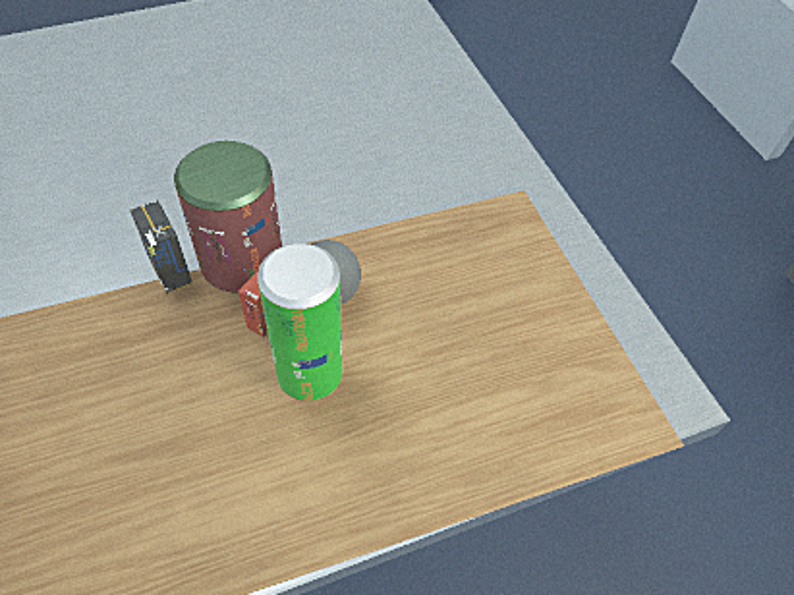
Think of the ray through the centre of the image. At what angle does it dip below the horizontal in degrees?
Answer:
54
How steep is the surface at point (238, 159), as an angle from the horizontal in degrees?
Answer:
0
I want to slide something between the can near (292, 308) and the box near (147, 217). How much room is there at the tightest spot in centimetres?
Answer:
11.2
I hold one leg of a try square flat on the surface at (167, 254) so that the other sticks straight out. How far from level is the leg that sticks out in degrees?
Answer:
0
